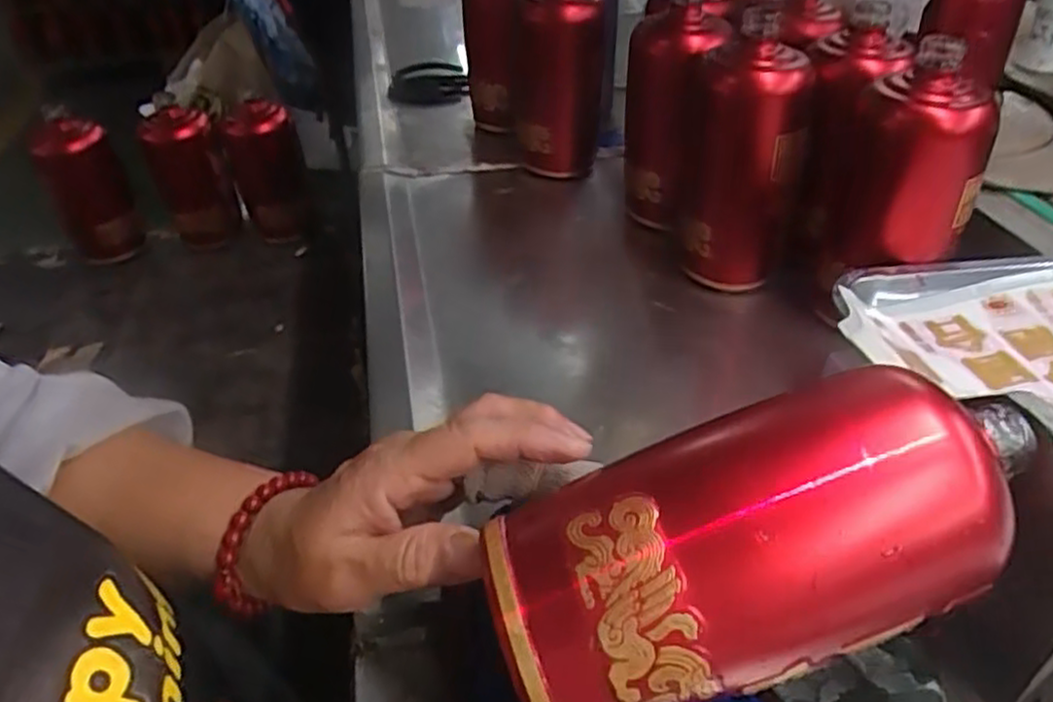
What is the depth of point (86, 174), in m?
0.842
